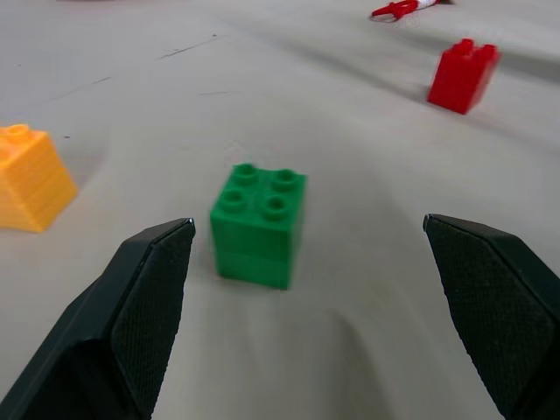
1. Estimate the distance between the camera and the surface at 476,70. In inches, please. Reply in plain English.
8.8 inches, roughly.
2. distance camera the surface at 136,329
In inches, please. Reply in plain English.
Roughly 2.5 inches.
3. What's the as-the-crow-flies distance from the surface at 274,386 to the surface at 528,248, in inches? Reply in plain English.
That's roughly 3.2 inches.
